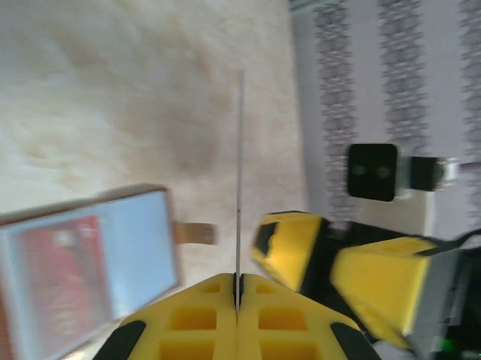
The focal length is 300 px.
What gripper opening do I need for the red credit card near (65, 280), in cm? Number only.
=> 5.0
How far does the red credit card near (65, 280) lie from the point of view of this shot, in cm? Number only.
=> 20.2
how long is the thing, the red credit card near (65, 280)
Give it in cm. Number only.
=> 8.8
